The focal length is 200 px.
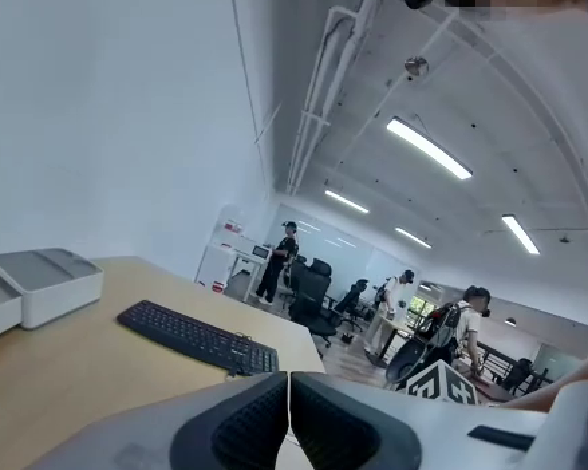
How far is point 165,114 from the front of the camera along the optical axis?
750 millimetres

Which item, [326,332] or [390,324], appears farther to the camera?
[390,324]

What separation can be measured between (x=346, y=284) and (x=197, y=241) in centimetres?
393.8

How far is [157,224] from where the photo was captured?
3.293ft

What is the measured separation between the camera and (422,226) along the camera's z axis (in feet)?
16.022

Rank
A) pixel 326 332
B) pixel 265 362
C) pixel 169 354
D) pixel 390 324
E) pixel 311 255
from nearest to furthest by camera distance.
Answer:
pixel 169 354
pixel 265 362
pixel 326 332
pixel 390 324
pixel 311 255

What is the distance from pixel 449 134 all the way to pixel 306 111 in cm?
206.1

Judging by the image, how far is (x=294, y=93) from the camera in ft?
8.853

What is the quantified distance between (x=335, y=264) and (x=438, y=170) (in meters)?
2.961

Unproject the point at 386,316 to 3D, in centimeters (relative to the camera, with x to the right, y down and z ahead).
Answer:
(151.5, 127.1, 293.7)

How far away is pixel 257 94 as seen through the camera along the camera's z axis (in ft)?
5.339

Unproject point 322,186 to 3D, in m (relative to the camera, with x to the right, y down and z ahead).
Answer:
(0.699, -1.214, 5.095)

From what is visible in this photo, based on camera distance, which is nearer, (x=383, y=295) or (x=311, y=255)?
(x=383, y=295)

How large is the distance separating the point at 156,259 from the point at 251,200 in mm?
2175

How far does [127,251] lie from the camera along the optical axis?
2.639 ft

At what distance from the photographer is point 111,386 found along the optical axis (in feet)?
0.653

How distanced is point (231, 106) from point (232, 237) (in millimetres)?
1188

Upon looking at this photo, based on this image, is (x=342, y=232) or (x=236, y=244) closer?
(x=236, y=244)

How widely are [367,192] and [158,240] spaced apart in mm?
4909

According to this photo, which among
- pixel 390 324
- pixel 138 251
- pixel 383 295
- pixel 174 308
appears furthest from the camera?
pixel 383 295

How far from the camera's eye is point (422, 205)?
4.705 m

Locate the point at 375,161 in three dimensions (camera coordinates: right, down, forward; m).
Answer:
(1.703, -1.585, 4.137)

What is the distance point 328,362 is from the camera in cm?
213.8
